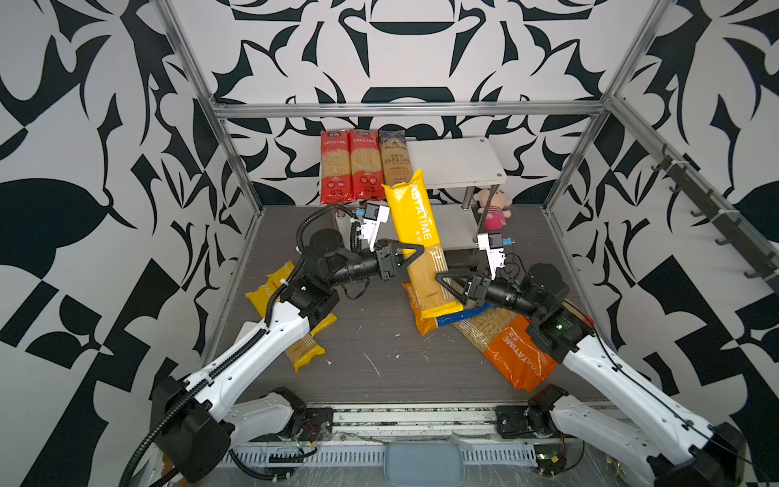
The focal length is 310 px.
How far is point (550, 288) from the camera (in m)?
0.516
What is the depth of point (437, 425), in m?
0.764
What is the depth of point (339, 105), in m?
0.961
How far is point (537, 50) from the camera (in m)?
0.850
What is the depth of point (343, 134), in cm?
91.2
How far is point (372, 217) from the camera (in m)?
0.585
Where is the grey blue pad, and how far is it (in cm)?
(406, 462), 68.0 cm
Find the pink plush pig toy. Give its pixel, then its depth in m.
(499, 212), 1.147 m
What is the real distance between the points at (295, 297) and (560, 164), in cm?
107.9
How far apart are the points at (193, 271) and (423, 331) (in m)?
0.687
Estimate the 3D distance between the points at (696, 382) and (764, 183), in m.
0.431
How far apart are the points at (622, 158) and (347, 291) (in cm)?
88.5
